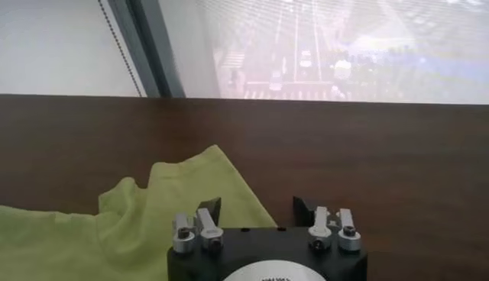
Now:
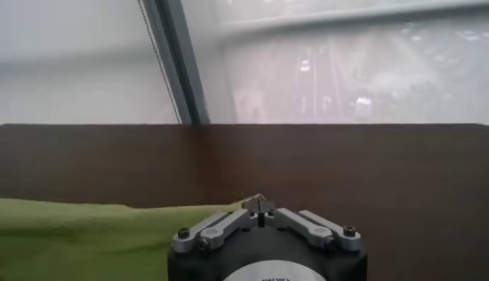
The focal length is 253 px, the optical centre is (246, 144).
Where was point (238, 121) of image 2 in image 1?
[218, 91]
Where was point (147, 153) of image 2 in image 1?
[86, 150]
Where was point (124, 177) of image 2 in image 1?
[44, 196]
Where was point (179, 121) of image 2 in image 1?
[142, 94]
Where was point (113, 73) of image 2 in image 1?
[39, 24]
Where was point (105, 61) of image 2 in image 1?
[22, 4]
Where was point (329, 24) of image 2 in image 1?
out of view
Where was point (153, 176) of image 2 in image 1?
[90, 195]
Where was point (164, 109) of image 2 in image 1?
[121, 78]
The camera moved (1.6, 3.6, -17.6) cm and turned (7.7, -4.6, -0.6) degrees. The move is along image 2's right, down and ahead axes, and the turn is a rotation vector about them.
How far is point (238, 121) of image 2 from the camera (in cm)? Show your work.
Same point in image 1: (218, 91)
Lens distortion: small
Corrected for the turn = (218, 91) rotated by (-7.7, 4.6, 0.6) degrees = (239, 126)
Parallax in y = 126 - 121 = 5 px, too small to triangulate
Depth by eye ~ 80.1 cm
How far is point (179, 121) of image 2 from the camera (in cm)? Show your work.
Same point in image 1: (142, 94)
Lens distortion: small
Corrected for the turn = (142, 94) rotated by (-7.7, 4.6, 0.6) degrees = (167, 129)
Parallax in x = 167 - 179 = -12 px
Pixels from centre = 167 - 246 = -79 px
Depth = (focal length * move right - pixels from centre * move ahead) / parallax = (253 * 1.6 - (-79) * (-17.6)) / (-12) = (404.8 - 1390.4) / (-12) = -985.6 / (-12) = 82.1 cm
